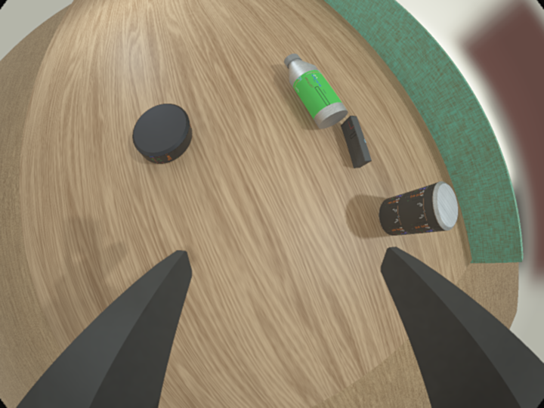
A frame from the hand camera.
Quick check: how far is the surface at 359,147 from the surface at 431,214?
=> 0.148 m
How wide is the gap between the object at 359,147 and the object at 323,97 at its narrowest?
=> 0.004 m
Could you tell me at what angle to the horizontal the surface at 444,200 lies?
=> 0 degrees
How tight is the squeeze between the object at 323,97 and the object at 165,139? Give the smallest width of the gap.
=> 0.174 m
